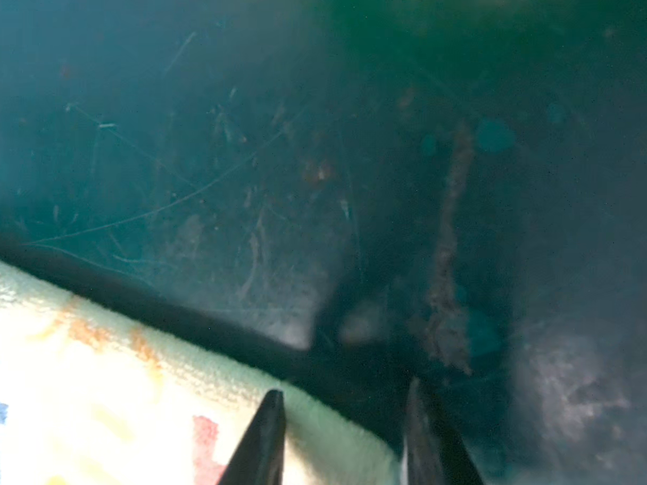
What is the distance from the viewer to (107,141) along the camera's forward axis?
0.381 ft

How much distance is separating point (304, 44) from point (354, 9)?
0.01 metres

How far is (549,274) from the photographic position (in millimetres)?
84

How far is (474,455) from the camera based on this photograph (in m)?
0.10

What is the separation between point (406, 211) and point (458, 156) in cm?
1.8

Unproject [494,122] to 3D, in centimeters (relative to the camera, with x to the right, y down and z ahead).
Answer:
(4.0, -2.7, 8.1)

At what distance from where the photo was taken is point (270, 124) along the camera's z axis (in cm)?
9.8

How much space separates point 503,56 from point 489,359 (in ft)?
0.23

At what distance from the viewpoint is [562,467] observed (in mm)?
93

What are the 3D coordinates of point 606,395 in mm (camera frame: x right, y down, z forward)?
(66, 33, 86)

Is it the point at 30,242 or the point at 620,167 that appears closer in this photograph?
the point at 620,167

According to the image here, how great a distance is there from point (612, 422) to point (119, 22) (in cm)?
16.8

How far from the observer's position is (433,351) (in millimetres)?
97

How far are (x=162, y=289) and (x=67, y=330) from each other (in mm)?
34

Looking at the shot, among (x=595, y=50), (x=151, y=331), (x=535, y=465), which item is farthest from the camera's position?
(x=151, y=331)

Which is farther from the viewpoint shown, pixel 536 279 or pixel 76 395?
pixel 76 395

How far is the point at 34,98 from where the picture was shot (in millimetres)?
122

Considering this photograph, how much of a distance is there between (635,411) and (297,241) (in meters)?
0.09

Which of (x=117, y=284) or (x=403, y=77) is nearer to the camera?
(x=403, y=77)

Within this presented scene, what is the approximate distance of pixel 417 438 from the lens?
0.08m

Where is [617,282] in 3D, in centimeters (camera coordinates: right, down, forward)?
(6.6, 0.8, 8.1)

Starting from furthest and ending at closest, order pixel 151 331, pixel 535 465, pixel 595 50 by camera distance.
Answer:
1. pixel 151 331
2. pixel 535 465
3. pixel 595 50

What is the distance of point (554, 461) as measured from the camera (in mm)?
93
